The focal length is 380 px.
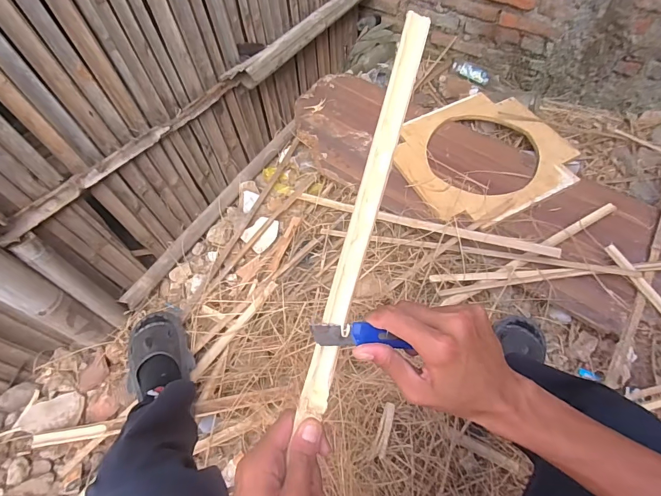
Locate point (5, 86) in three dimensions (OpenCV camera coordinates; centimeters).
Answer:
(-54.3, -27.0, 63.9)

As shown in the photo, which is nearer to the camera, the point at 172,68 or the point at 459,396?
the point at 459,396

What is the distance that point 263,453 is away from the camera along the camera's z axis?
0.308m

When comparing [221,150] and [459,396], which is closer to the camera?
[459,396]

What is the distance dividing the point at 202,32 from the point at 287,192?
0.473 meters

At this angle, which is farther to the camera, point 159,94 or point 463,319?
point 159,94

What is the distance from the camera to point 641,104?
1.245 metres

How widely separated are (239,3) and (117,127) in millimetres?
441

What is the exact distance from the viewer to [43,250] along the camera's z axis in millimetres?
750

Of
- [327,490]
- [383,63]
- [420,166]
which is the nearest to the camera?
[327,490]

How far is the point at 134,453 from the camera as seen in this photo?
42.3 cm

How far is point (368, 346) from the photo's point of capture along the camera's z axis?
1.046 feet

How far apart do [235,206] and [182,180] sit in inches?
6.95

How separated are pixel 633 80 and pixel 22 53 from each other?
63.11 inches

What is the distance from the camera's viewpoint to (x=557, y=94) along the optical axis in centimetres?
132.9

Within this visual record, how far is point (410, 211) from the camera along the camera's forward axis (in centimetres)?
108.5

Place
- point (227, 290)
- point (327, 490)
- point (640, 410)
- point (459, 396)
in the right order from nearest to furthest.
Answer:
1. point (459, 396)
2. point (640, 410)
3. point (327, 490)
4. point (227, 290)

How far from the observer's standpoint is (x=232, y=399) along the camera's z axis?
86.5 cm

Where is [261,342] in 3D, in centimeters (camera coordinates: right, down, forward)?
(-16.5, 22.5, 91.3)

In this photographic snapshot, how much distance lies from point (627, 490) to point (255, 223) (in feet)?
3.180

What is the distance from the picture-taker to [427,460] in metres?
0.793

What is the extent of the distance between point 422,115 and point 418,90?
15.6 centimetres

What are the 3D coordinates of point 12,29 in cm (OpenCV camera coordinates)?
(-51.2, -35.1, 61.7)
